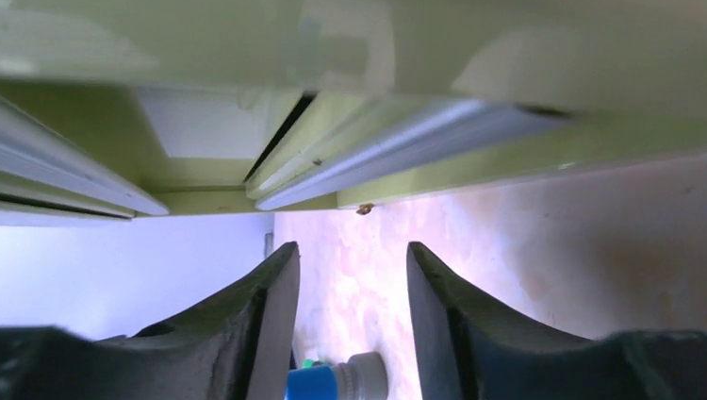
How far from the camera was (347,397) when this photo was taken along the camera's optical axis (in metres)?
0.25

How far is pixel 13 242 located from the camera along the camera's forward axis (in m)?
0.64

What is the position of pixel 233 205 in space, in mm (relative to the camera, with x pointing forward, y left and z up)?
(263, 77, -3)

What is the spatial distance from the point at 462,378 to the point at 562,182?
7.8cm

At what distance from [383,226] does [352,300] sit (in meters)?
0.09

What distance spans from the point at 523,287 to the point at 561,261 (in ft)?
0.07

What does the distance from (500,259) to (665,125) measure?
0.08 meters

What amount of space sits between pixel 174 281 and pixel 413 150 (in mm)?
789

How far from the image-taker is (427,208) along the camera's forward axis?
0.20 metres

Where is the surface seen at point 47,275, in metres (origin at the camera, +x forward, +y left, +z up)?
(0.680, 0.505, -0.123)

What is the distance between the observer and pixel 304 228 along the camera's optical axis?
474mm

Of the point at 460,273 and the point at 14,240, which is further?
the point at 14,240

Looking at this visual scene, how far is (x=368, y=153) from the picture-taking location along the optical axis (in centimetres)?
8.0

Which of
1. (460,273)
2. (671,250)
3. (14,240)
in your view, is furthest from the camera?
(14,240)

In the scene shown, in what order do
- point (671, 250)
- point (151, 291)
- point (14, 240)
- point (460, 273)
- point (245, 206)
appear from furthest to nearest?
1. point (151, 291)
2. point (14, 240)
3. point (245, 206)
4. point (460, 273)
5. point (671, 250)

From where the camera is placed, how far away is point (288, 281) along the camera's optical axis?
0.400 ft

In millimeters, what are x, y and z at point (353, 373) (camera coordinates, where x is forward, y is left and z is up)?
(257, 0, -109)

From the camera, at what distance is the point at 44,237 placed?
0.65 m

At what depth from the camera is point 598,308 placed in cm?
11.3

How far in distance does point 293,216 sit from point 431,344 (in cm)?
43.8

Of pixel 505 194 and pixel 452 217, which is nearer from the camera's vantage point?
pixel 505 194

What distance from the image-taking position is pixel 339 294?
13.69 inches

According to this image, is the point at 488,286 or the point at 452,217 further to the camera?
the point at 452,217
